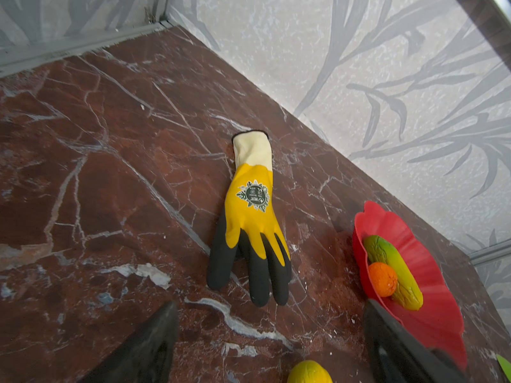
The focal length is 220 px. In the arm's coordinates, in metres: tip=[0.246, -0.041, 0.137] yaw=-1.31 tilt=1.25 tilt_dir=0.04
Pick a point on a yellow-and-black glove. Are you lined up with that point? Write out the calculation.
Yellow-and-black glove: pixel (248, 232)
Where the gripper would land if it went straight down: (177, 353)
Offset right in the picture ≈ 0.039 m
Offset up in the picture ≈ 0.099 m
Picture right, in the arm's axes = (cos(yaw), sin(yaw)) = (cos(-1.31), sin(-1.31)) = (0.258, -0.966)
Picture up, in the arm's axes = (-sin(yaw), cos(yaw)) = (0.966, 0.258)
Move = offset right × picture right + offset up × picture up = 0.039 × (0.258, -0.966) + 0.099 × (0.966, 0.258) = (0.106, -0.012) m
Target = tip + move = (0.246, -0.041) + (0.106, -0.012) = (0.352, -0.053) m
Length of the move = √(0.106² + (-0.012)²) = 0.107 m
Lined up (within 0.02 m)? 0.107 ≥ 0.02, so no
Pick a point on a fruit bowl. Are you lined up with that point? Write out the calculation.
Fruit bowl: pixel (435, 326)
Where the gripper would land if it went straight down: (177, 353)
Offset right in the picture ≈ 0.407 m
Offset up in the picture ≈ 0.051 m
Picture right, in the arm's axes = (cos(yaw), sin(yaw)) = (cos(-1.31), sin(-1.31)) = (0.258, -0.966)
Picture up, in the arm's axes = (-sin(yaw), cos(yaw)) = (0.966, 0.258)
Move = offset right × picture right + offset up × picture up = 0.407 × (0.258, -0.966) + 0.051 × (0.966, 0.258) = (0.154, -0.380) m
Target = tip + move = (0.246, -0.041) + (0.154, -0.380) = (0.400, -0.421) m
Length of the move = √(0.154² + (-0.380)²) = 0.410 m
Lined up (within 0.02 m)? 0.410 ≥ 0.02, so no
